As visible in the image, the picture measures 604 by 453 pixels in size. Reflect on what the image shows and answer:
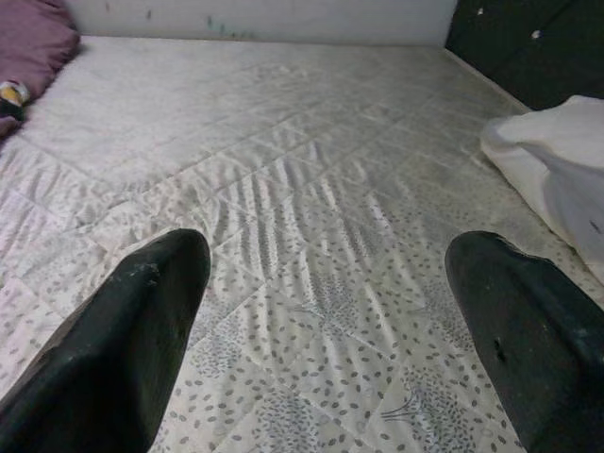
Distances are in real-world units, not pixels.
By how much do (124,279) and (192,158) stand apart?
0.70m

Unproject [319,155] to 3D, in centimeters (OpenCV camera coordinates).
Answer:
(3.0, -14.2, 77.5)

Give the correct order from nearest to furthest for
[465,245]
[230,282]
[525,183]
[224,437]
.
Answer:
[465,245]
[224,437]
[230,282]
[525,183]

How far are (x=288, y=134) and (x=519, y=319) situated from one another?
79.2 centimetres

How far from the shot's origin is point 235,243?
56.6cm

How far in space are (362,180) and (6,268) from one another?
0.57 metres

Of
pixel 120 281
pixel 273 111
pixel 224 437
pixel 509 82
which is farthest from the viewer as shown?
pixel 509 82

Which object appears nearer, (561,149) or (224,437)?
(224,437)

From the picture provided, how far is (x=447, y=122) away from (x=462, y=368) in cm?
68.1

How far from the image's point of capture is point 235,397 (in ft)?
1.30

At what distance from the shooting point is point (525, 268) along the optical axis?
0.07 m

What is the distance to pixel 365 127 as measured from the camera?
0.89 m

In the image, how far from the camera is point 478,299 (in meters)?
0.09

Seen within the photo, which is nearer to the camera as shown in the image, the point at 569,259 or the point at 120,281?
the point at 120,281

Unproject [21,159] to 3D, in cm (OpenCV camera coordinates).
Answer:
(-51.0, -11.8, 68.5)

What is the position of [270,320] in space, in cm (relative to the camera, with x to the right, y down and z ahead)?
(-4.2, 11.7, 47.0)

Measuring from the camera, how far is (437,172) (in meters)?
0.77

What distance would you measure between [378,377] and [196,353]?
0.21 meters

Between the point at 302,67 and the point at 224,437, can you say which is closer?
the point at 224,437

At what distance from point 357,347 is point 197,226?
29.8 cm

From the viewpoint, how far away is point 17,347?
42.1cm

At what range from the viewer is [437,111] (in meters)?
0.98

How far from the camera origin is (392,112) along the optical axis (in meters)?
0.96
